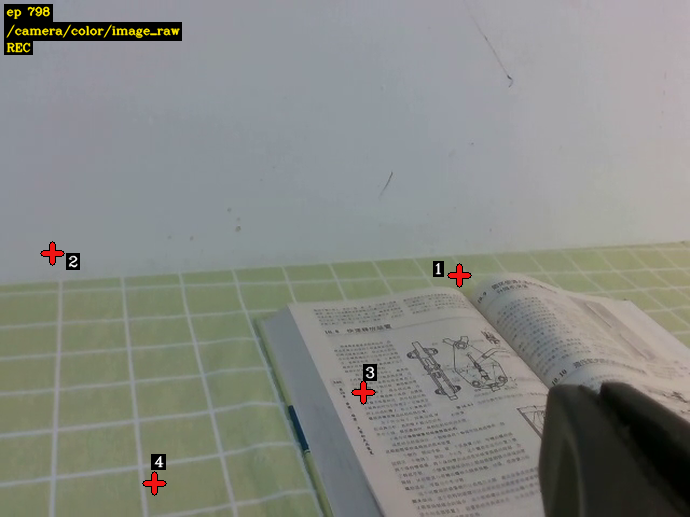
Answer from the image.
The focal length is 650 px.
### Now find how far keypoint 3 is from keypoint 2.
In the real scene, keypoint 2 and keypoint 3 are separated by 11.5 inches, point to point.

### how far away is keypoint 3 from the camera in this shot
Measured from the camera, keypoint 3 is 18.3 inches away.

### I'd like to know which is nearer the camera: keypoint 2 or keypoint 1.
For keypoint 2 versus keypoint 1, closer to the camera is keypoint 2.

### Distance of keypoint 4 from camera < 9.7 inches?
no

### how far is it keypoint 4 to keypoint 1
Measured point to point, keypoint 4 and keypoint 1 are 15.6 inches apart.

